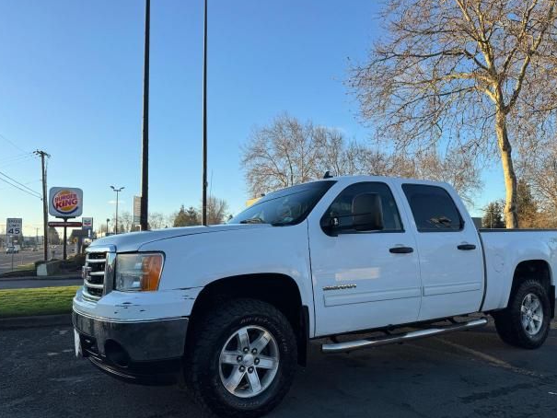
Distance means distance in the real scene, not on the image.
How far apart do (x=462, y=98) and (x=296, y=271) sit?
54.1 feet

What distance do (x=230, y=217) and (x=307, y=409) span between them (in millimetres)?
2693

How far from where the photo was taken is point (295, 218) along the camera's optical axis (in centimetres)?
437

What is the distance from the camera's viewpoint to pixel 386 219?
15.6 feet

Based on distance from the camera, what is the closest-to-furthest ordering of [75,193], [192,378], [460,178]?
[192,378] < [460,178] < [75,193]

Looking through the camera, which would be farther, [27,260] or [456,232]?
[27,260]

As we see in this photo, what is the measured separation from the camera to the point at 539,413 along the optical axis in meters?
3.88

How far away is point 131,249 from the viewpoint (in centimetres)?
361

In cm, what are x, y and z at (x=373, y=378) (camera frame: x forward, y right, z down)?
(491, 99, 177)

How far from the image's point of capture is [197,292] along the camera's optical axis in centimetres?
358

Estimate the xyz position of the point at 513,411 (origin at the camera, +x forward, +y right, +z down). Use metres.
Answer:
(3.93, 1.96, 1.69)

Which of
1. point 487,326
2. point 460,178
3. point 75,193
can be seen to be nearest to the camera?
point 487,326

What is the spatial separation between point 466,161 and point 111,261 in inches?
699

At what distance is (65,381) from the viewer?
4.90m

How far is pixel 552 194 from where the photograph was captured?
1832 inches

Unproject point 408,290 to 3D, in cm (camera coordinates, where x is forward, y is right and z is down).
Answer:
(463, 127, 80)

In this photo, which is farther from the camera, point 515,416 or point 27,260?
point 27,260

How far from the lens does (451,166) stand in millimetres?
23005

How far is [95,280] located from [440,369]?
3.72 metres

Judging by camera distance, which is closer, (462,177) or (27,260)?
(462,177)

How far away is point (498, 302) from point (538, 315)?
1027 millimetres

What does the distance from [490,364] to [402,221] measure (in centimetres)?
209

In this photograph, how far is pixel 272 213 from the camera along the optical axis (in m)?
4.85
